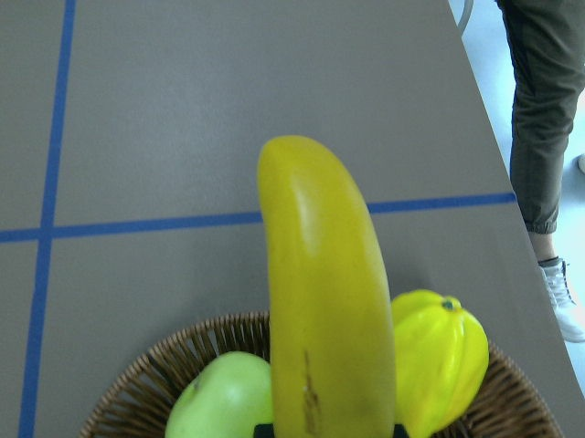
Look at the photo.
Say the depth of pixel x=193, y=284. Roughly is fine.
13 inches.
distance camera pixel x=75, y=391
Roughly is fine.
11 inches.
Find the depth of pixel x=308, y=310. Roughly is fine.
5 inches.
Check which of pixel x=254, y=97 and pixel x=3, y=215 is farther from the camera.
Pixel x=254, y=97.
